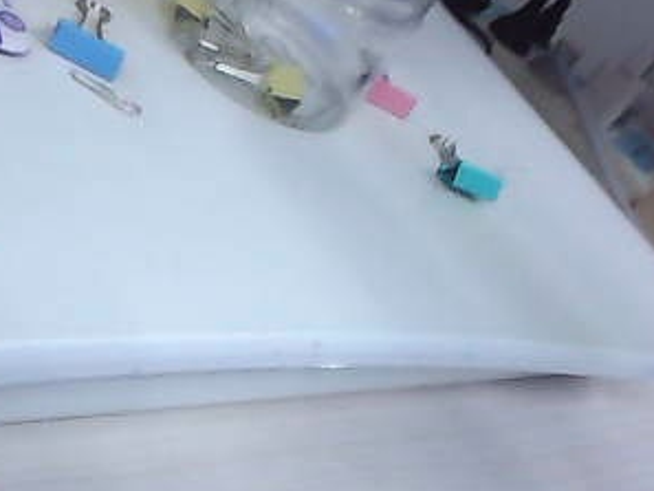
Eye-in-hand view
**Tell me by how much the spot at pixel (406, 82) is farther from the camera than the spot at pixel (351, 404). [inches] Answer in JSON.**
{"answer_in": 4.9}

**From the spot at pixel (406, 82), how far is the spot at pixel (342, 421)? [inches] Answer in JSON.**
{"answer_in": 8.2}

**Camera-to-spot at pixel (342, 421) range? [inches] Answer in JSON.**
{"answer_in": 15.8}

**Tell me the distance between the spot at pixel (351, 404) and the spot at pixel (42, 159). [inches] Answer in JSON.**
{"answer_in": 6.8}

